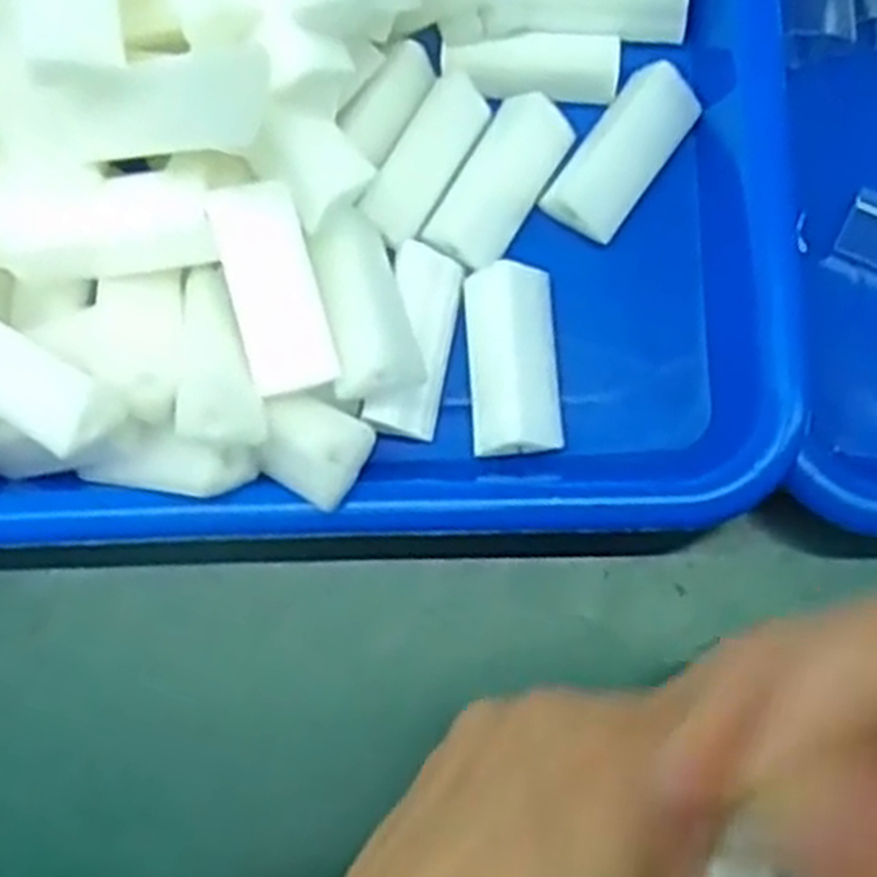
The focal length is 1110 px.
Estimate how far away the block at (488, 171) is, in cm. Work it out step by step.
Opposite edges: (552, 102), (454, 259)
Real span ~ 4.7 cm
Span in the image = sqrt((552 - 454)**2 + (259 - 102)**2) = 185 px
Depth = focal length * real span / span in the image = 1110 * 4.7 / 185 = 28.2 cm
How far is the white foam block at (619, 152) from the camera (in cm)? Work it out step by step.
Opposite edges: (680, 73), (569, 228)
Real span ~ 4.9 cm
Span in the image = sqrt((680 - 569)**2 + (228 - 73)**2) = 191 px
Depth = focal length * real span / span in the image = 1110 * 4.9 / 191 = 28.5 cm
